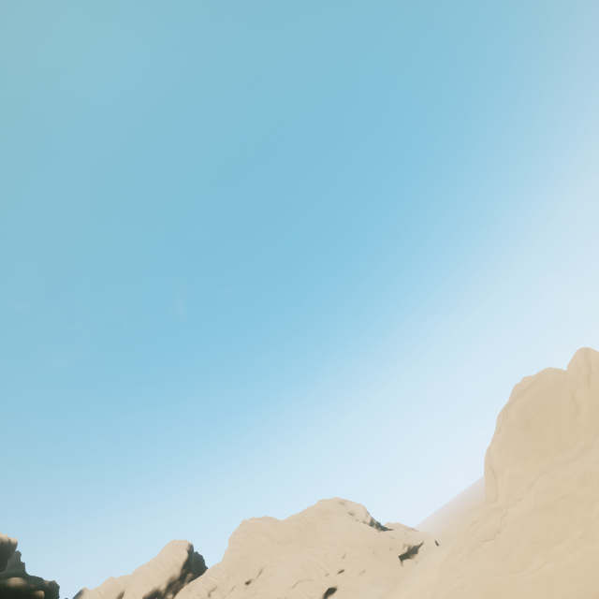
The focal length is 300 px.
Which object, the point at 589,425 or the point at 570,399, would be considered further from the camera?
the point at 570,399

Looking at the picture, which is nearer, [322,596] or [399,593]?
[399,593]

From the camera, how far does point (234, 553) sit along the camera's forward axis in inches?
2660

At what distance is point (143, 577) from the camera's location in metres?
70.7

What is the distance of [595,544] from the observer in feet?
37.3

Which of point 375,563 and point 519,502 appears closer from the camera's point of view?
point 519,502

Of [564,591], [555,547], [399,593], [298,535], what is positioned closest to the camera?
[564,591]

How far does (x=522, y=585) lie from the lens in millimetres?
12188

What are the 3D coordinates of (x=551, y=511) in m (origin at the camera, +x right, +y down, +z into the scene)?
(11.28, 9.48, 13.39)

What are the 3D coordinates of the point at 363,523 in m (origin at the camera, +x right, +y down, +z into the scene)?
(13.06, 45.65, 61.00)

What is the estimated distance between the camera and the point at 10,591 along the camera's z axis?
2188 centimetres

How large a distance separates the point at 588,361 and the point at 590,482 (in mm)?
5669

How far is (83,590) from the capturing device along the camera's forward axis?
77.2 metres

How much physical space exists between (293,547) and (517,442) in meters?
65.1

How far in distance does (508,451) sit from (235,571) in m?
72.4

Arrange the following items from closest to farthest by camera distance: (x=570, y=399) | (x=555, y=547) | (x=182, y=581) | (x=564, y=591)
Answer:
(x=564, y=591), (x=555, y=547), (x=570, y=399), (x=182, y=581)

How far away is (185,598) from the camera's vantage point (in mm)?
67125

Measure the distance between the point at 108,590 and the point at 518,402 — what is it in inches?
4062

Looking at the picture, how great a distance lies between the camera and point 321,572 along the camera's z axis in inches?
2133

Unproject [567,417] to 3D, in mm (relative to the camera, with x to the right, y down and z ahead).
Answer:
(13870, 6124, 15492)

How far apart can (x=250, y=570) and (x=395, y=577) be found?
103 ft

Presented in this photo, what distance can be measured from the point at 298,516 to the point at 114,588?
49.0m

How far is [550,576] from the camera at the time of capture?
11.8 m
